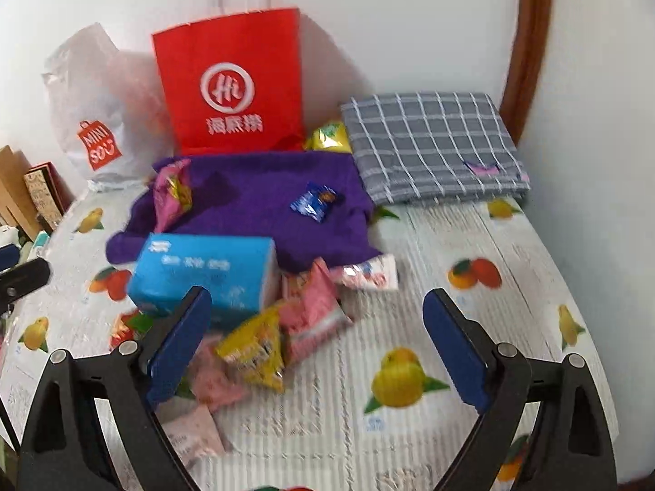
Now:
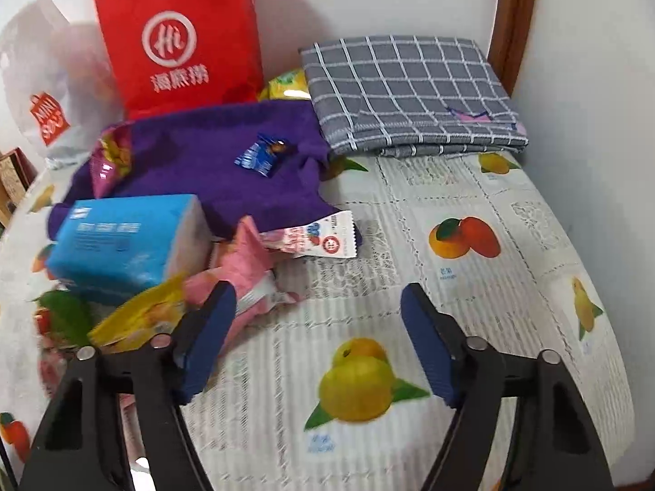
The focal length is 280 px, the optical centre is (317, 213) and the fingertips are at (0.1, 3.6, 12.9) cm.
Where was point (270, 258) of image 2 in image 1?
[338, 291]
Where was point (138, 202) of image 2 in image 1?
[218, 241]
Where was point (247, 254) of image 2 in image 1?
[323, 289]
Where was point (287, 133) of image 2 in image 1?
[334, 184]
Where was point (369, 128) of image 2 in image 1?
[402, 183]
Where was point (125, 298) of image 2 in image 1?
[229, 322]
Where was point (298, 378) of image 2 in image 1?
[357, 378]
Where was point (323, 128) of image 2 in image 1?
[365, 182]
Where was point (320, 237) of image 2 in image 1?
[371, 275]
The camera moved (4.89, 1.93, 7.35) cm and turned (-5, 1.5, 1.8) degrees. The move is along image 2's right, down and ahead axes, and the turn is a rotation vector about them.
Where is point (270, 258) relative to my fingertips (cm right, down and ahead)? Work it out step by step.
Match in image 1: (338, 291)
Lens distortion: small
Corrected for the turn = (338, 291) rotated by (5, -1.5, -1.8) degrees = (332, 265)
Disparity in x = 332 - 270 = 62 px
Pixels from centre = 332 - 317 = 15 px
Depth = (focal length · move right - pixels from centre · move ahead) / disparity = (280 · 4.89 - 15 · 7.35) / 62 = (1369.2 - 110.25) / 62 = 1258.95 / 62 = 20.3 cm
Right of the camera = (x - centre x) · depth / focal length = (270 - 317) · 20.3 / 280 = -3.4 cm
Down from the camera = (y - centre y) · depth / focal length = (258 - 213) · 20.3 / 280 = 3.3 cm
Offset = (right, down, depth) - fingertips = (-3.4, 3.3, 20.3) - (0.1, 3.6, 12.9) = (-3.5, -0.3, 7.4) cm
Between the fingers? no
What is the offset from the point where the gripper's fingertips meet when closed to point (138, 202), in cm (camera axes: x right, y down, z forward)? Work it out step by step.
Match in image 1: (218, 241)
Lens distortion: too large to triangulate
Depth by eye ≈ 20.8 cm
Right of the camera ≈ -15.7 cm
Down from the camera ≈ -1.0 cm
Offset = (right, down, depth) - fingertips = (-15.7, -1.0, 20.8) - (0.1, 3.6, 12.9) = (-15.8, -4.6, 7.9) cm
Between the fingers? no
